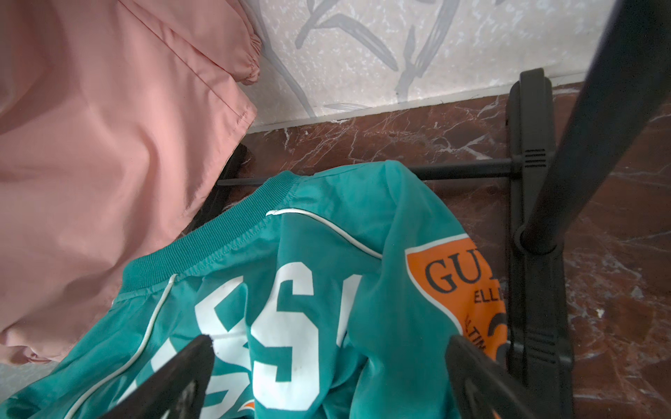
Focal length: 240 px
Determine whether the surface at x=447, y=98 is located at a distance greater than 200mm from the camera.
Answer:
Yes.
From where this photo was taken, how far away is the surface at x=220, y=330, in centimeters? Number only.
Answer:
16.1
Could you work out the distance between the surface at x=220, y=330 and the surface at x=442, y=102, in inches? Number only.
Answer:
15.3
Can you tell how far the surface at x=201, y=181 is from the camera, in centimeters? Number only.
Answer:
35.1
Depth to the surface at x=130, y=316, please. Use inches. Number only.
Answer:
8.1
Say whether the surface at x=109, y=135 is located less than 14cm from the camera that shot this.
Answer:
No.
